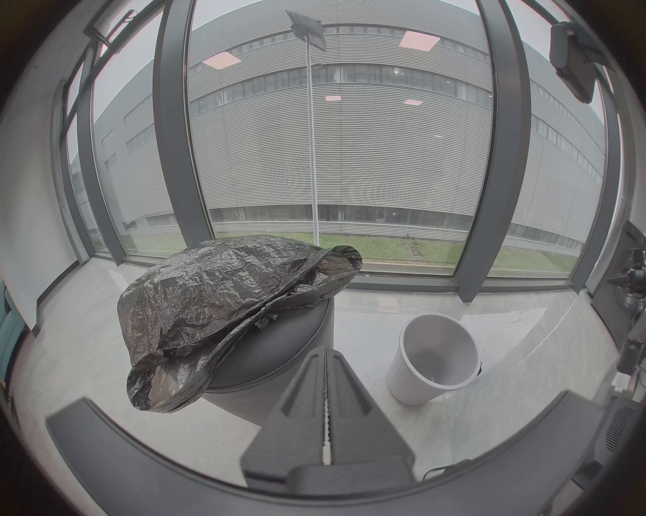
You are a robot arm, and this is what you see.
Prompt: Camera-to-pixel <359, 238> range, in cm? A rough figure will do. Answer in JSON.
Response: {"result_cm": 84}

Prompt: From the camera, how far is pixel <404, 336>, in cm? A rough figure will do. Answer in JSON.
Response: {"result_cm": 42}

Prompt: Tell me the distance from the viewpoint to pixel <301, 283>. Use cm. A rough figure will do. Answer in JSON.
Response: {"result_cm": 22}

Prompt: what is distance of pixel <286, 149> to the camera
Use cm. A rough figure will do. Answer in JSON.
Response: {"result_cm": 66}

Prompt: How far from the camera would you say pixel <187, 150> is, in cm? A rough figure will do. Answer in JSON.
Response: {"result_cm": 65}

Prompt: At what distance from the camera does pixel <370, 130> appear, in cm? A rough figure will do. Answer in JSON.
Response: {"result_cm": 58}

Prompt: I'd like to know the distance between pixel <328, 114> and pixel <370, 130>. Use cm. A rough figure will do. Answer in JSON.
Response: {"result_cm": 17}

